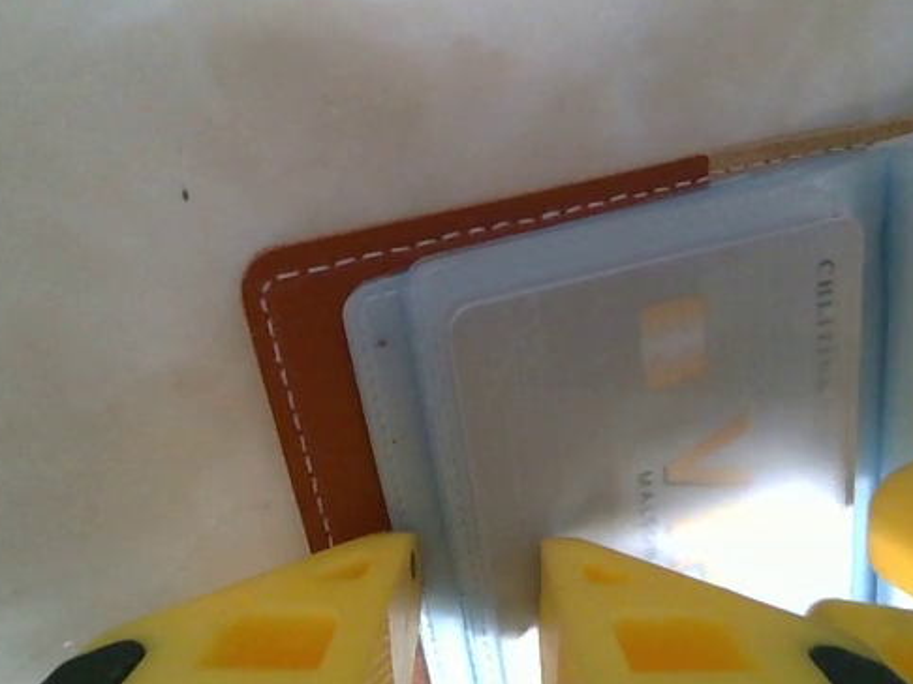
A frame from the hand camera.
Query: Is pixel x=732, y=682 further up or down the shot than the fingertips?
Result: down
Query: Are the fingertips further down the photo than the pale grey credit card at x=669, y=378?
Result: yes
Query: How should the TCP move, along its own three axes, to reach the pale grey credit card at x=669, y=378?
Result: 1.0 inches right, 0.8 inches up and 0.4 inches forward
